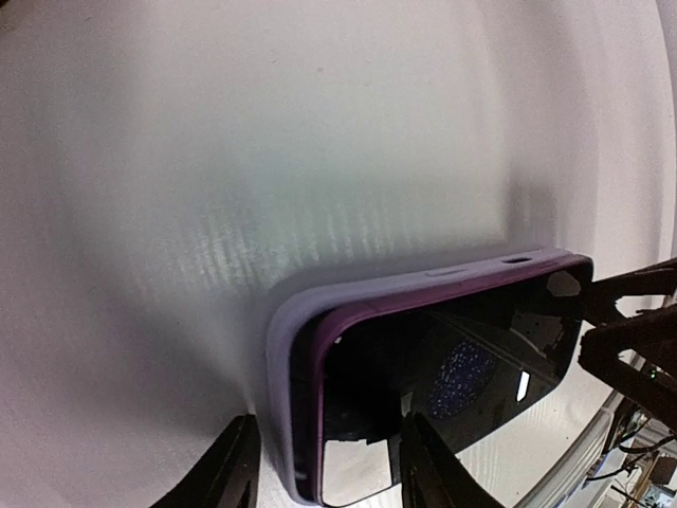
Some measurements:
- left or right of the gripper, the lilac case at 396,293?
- Right.
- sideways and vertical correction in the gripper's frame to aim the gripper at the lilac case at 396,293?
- Right 1.8cm, then up 3.7cm.
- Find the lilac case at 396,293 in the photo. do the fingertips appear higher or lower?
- Lower.
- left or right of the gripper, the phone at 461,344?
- Right.
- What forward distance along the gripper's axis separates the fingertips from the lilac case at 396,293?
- About 1.7cm.
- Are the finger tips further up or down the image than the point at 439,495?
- Up.
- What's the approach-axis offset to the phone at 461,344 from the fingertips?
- About 1.7cm.
